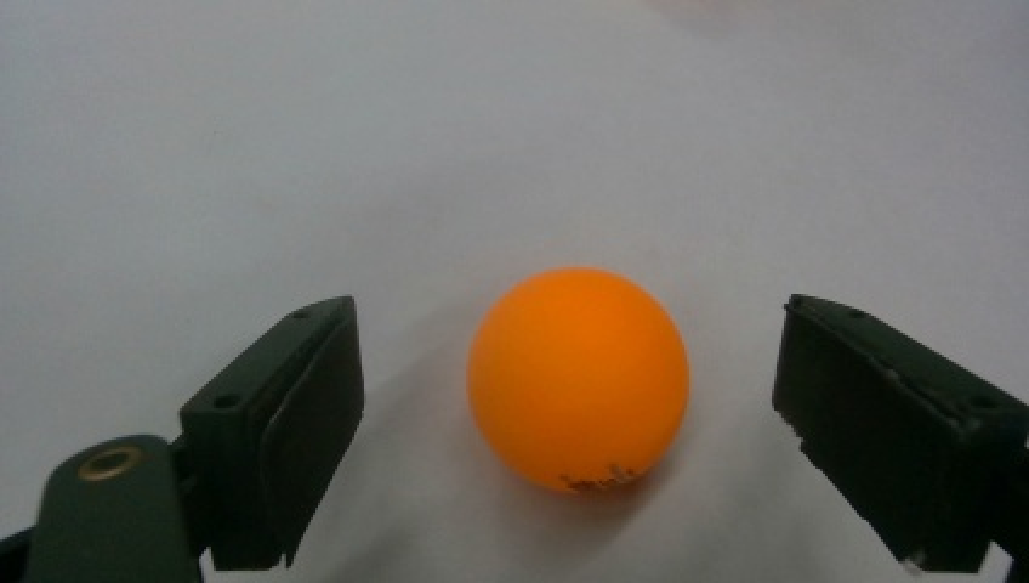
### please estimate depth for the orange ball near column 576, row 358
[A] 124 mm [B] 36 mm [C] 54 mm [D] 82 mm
D

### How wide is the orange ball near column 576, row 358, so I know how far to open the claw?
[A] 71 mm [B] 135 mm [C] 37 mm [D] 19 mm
C

